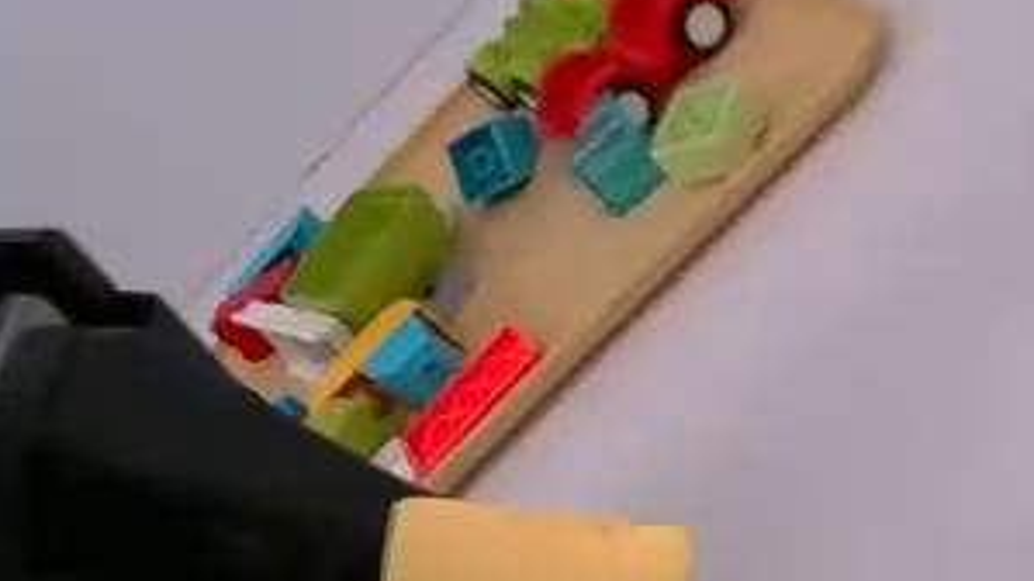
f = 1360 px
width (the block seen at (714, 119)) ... 4.2 centimeters
